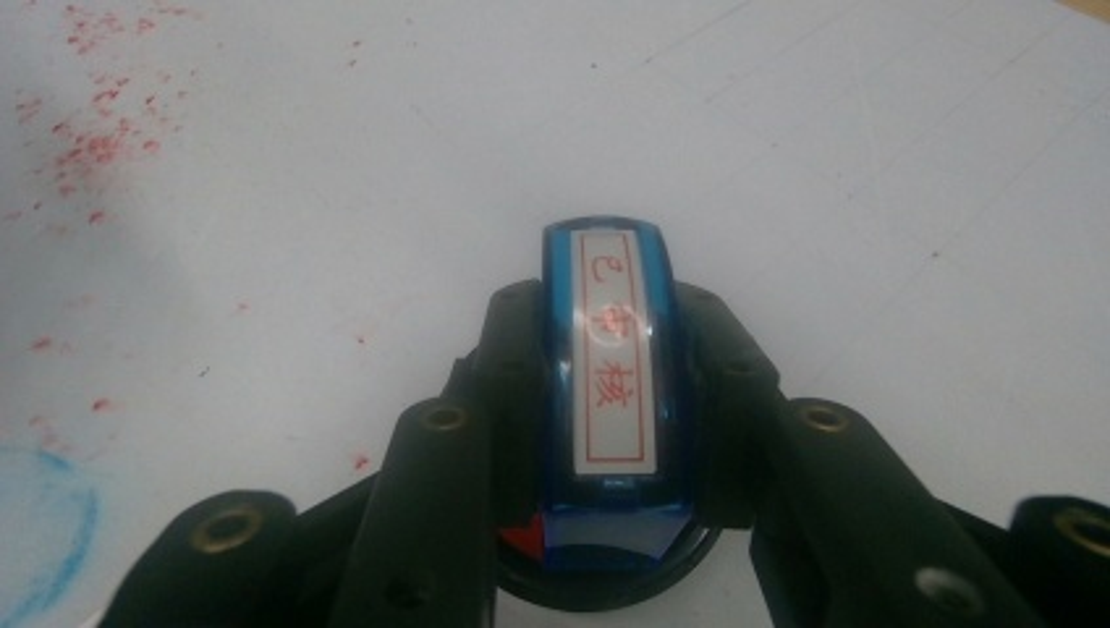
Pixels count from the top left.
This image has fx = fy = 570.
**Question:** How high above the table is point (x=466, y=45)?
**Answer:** 0.0 centimetres.

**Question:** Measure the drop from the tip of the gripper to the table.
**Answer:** 3.7 centimetres.

